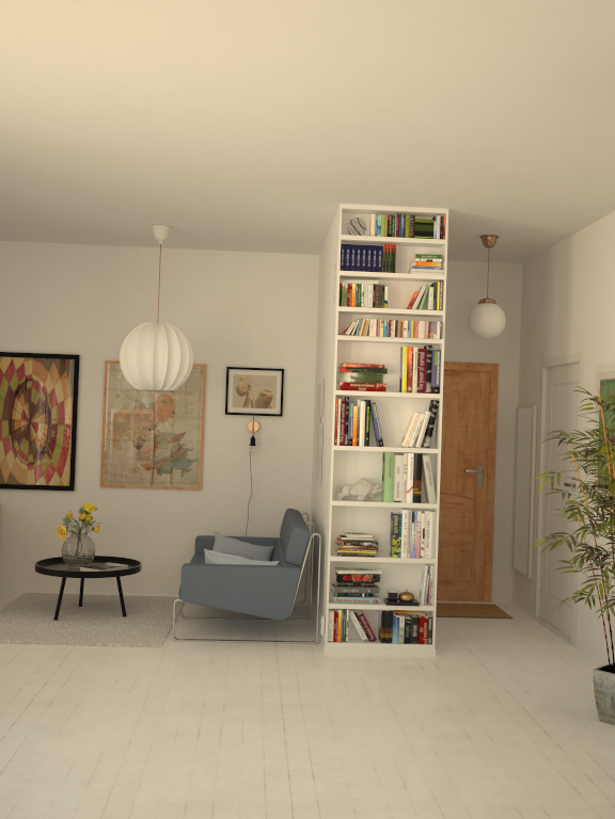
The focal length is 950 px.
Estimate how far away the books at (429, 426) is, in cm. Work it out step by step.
Endpoints: (436, 400), (426, 447)
Actual size: about 31.9 cm
Size in pixels = sqrt((436 - 426)^2 + (447 - 400)^2) = 48 px
Distance = focal length * actual size / size in pixels = 950 * 31.9 / 48 = 631.4 cm
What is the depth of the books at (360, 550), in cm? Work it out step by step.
Endpoints: (337, 550), (377, 551)
Actual size: about 26.5 cm
Size in pixels = sqrt((377 - 337)^2 + (551 - 550)^2) = 40 px
Distance = focal length * actual size / size in pixels = 950 * 26.5 / 40 = 629.4 cm
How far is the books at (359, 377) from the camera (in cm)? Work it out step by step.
Endpoints: (340, 376), (383, 378)
Actual size: about 28.4 cm
Size in pixels = sqrt((383 - 340)^2 + (378 - 376)^2) = 43 px
Distance = focal length * actual size / size in pixels = 950 * 28.4 / 43 = 627.4 cm
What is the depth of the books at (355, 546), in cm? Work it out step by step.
Endpoints: (337, 545), (377, 546)
Actual size: about 26.0 cm
Size in pixels = sqrt((377 - 337)^2 + (546 - 545)^2) = 40 px
Distance = focal length * actual size / size in pixels = 950 * 26.0 / 40 = 617.5 cm
